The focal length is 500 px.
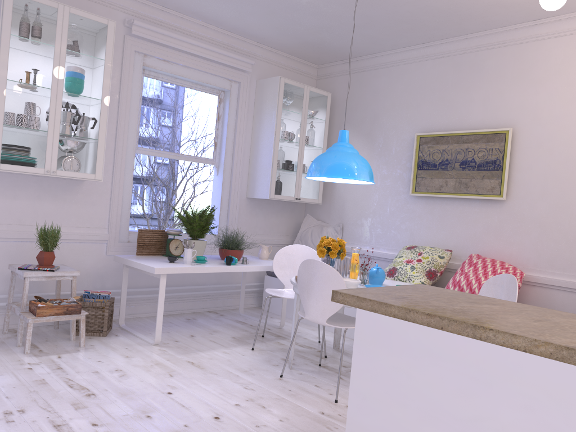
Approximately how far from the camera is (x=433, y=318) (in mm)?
1658

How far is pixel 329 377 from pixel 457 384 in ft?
6.63

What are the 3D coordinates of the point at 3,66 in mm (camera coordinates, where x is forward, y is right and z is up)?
(3526, -2014, 1056)

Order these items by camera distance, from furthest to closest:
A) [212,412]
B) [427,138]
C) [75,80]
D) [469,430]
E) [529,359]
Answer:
1. [427,138]
2. [75,80]
3. [212,412]
4. [469,430]
5. [529,359]

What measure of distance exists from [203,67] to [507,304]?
4.00 metres

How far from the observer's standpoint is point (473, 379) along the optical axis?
1.55m

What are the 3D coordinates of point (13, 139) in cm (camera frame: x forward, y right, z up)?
(360, -198, 55)

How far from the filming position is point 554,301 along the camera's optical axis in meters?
4.07

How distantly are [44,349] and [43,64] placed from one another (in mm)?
2076

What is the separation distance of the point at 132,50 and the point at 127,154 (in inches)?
37.4

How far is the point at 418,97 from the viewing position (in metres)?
5.12

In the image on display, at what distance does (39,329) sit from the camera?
4.02 meters

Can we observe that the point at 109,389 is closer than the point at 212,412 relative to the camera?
No

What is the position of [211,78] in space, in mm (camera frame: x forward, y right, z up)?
(5208, -802, 1436)

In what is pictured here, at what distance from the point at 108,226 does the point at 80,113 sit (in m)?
1.09

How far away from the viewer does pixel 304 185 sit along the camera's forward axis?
222 inches

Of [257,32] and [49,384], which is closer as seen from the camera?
[49,384]

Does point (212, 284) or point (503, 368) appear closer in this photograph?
point (503, 368)

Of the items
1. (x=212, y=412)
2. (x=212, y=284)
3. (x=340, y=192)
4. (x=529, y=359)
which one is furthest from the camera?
(x=340, y=192)

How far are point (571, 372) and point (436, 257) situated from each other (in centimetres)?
329

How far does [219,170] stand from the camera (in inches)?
215

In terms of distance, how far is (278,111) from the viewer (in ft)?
17.4

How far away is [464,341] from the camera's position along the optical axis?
1.57 m
